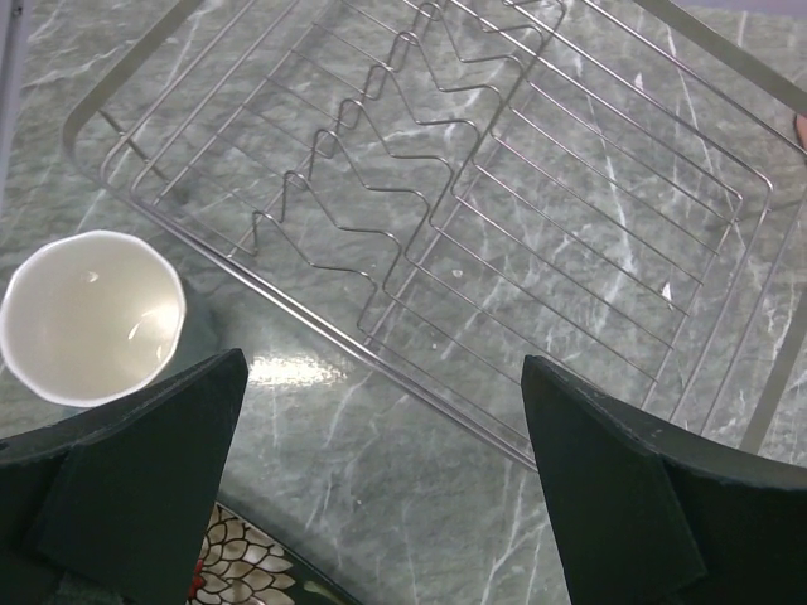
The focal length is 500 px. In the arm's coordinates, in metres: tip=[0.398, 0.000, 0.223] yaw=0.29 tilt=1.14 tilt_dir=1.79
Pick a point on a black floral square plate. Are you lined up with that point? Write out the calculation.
Black floral square plate: pixel (246, 574)
Spot straight below the gripper: (348, 402)
Offset right in the picture ≈ -0.060 m
Offset up in the picture ≈ -0.109 m
Picture right, in the arm's axes = (cos(yaw), sin(yaw)) = (cos(0.29), sin(0.29)) = (0.958, 0.286)
Picture up, in the arm's axes = (-sin(yaw), cos(yaw)) = (-0.286, 0.958)
Move = offset right × picture right + offset up × picture up = -0.060 × (0.958, 0.286) + (-0.109) × (-0.286, 0.958) = (-0.026, -0.122) m
Target = tip + move = (0.398, 0.000) + (-0.026, -0.122) = (0.372, -0.122) m
Distance to move = √((-0.026)² + (-0.122)²) = 0.125 m
Lined up (within 0.02 m)? 0.125 ≥ 0.02, so no
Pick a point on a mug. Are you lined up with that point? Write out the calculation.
Mug: pixel (92, 316)
Spot straight below the gripper: (348, 402)
Offset right in the picture ≈ -0.147 m
Offset up in the picture ≈ 0.040 m
Picture right, in the arm's axes = (cos(yaw), sin(yaw)) = (cos(0.29), sin(0.29)) = (0.958, 0.286)
Picture up, in the arm's axes = (-sin(yaw), cos(yaw)) = (-0.286, 0.958)
Move = offset right × picture right + offset up × picture up = -0.147 × (0.958, 0.286) + 0.040 × (-0.286, 0.958) = (-0.152, -0.004) m
Target = tip + move = (0.398, 0.000) + (-0.152, -0.004) = (0.246, -0.004) m
Distance to move = √((-0.152)² + (-0.004)²) = 0.152 m
Lined up (within 0.02 m)? 0.152 ≥ 0.02, so no
